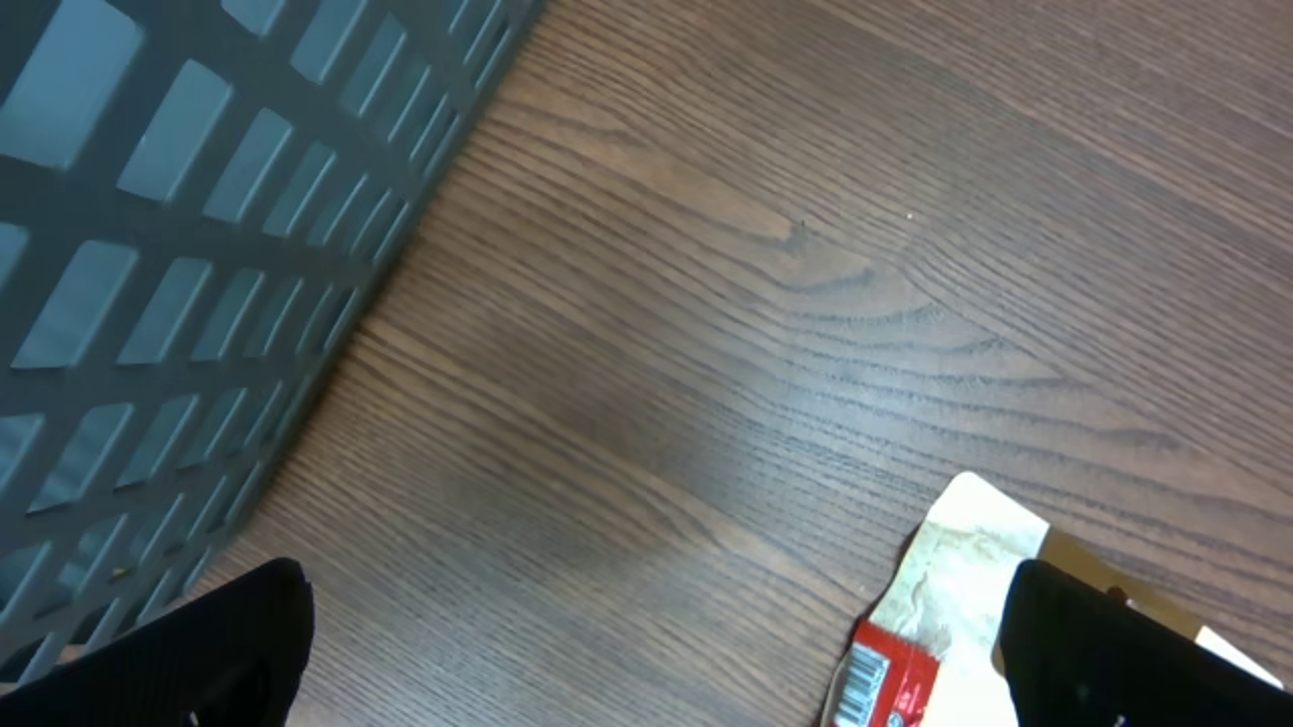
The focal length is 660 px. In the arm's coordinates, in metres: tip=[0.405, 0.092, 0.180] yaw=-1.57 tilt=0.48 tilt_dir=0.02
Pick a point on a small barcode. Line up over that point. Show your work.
Small barcode: pixel (869, 665)
Where the gripper would land: (649, 456)
Gap right in the image ~ 0.090 m
Gap up in the image ~ -0.083 m
Image right, in the arm's axes = (cos(yaw), sin(yaw)) = (cos(-1.57), sin(-1.57)) = (0.001, -1.000)
Image up, in the arm's axes = (-sin(yaw), cos(yaw)) = (1.000, 0.001)
Move = gap right * image right + gap up * image up = 0.090 * (0.001, -1.000) + (-0.083) * (1.000, 0.001) = (-0.083, -0.090) m
Target = tip + move = (0.405, 0.092) + (-0.083, -0.090) = (0.322, 0.002) m
Length of the move = sqrt((-0.083)**2 + (-0.090)**2) = 0.122 m
Lined up before the move (within 0.02 m)? 0.122 >= 0.02, so no
